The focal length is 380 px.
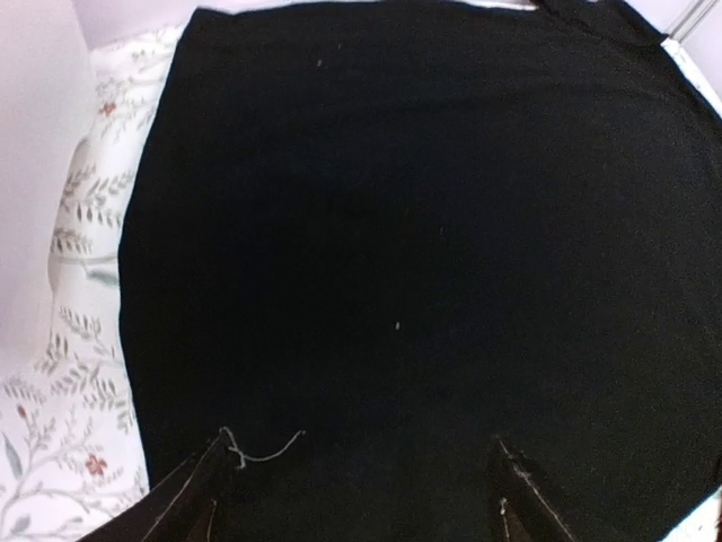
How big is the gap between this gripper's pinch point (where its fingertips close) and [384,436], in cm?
10.5

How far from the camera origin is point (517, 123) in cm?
27.2

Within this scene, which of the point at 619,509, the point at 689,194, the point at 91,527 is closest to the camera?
the point at 91,527

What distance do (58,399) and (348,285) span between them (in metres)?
0.19

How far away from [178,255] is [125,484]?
137 millimetres

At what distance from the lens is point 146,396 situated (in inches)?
7.09

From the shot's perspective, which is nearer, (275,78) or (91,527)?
(91,527)

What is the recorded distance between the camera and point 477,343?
0.700 ft

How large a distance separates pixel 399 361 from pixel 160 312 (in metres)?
0.14

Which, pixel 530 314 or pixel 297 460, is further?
pixel 530 314

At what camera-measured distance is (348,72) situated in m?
0.27

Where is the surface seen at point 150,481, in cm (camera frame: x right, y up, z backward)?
(-11.3, -11.7, -16.6)

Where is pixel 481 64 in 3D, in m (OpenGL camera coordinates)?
(0.107, 0.173, -0.290)

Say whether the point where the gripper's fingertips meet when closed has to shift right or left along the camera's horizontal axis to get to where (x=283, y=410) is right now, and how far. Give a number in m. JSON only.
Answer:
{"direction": "left", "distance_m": 0.039}

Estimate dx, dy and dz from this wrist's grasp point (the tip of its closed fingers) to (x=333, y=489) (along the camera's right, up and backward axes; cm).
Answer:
(-1.3, -6.5, -8.5)

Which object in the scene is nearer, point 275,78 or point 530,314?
point 530,314

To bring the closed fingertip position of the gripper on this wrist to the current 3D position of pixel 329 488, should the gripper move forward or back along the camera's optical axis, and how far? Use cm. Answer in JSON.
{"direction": "forward", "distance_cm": 8.5}

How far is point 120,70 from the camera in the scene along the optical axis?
24.8 centimetres

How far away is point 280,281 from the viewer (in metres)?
0.21

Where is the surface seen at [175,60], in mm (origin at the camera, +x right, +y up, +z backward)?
(-143, 162, -251)

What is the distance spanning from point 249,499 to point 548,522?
0.17 metres

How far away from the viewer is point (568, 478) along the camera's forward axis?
193 mm

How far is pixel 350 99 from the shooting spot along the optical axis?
0.842 feet

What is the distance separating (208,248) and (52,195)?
0.357 feet

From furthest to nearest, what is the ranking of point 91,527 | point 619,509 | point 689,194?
point 689,194, point 619,509, point 91,527

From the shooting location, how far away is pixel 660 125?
0.31 metres

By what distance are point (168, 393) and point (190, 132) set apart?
0.16m
